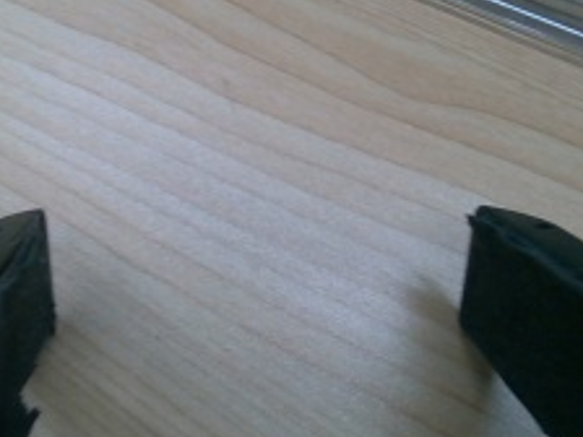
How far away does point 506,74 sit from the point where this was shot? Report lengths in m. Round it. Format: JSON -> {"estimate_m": 0.14}
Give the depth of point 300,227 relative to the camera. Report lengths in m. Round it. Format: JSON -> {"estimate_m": 0.11}
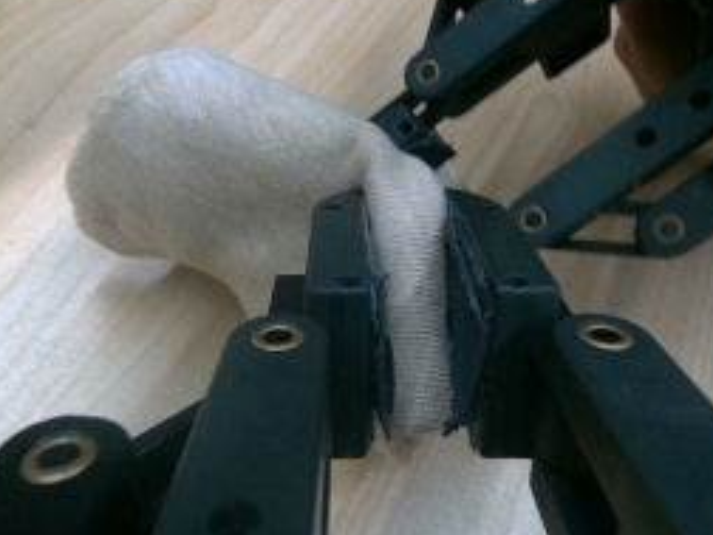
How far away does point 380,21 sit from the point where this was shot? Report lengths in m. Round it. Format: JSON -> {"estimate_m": 0.22}
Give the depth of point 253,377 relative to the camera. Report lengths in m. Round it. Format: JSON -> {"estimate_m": 0.06}
